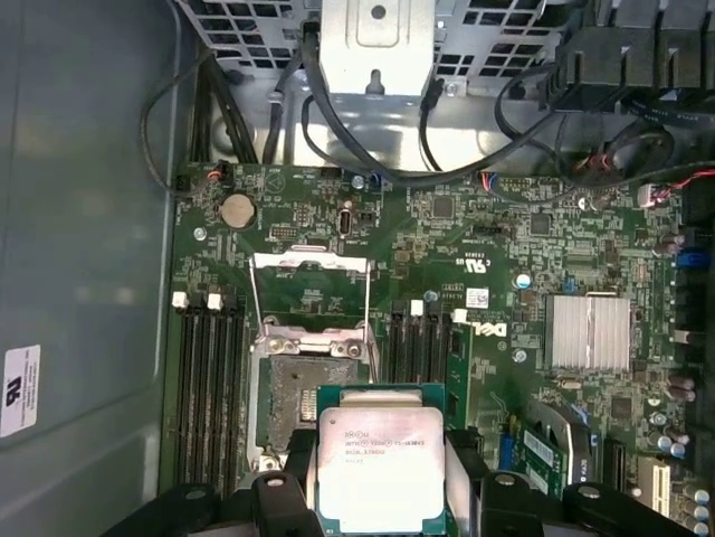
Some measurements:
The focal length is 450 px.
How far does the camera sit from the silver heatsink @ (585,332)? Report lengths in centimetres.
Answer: around 25.0 centimetres
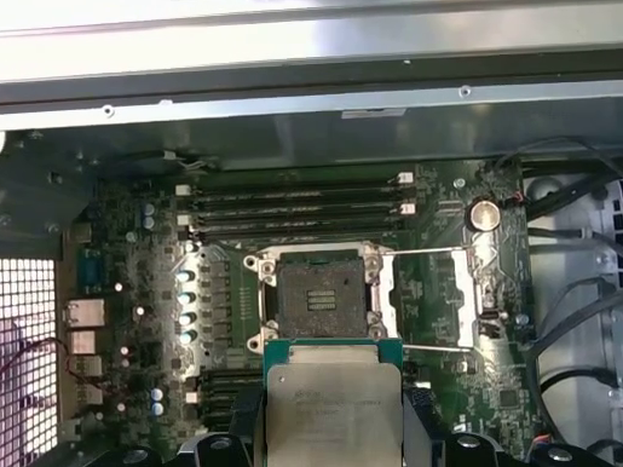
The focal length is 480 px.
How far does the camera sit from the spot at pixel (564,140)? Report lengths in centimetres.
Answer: around 29.6 centimetres
